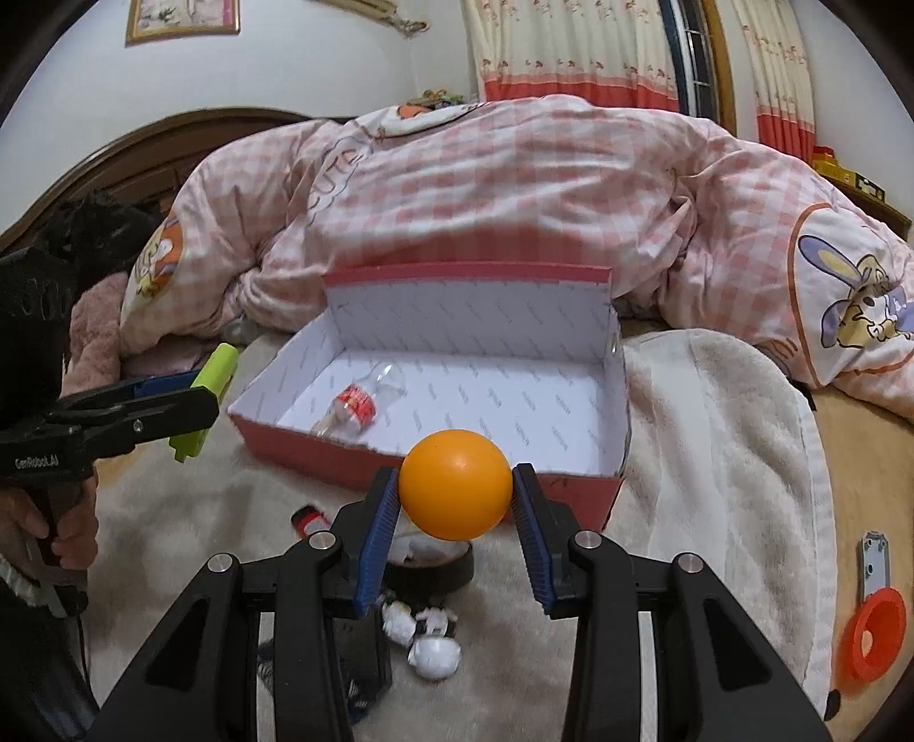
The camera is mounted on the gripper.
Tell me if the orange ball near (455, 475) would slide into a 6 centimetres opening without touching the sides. Yes
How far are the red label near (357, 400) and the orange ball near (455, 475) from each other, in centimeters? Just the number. 17.2
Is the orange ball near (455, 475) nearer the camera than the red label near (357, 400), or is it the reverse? orange ball
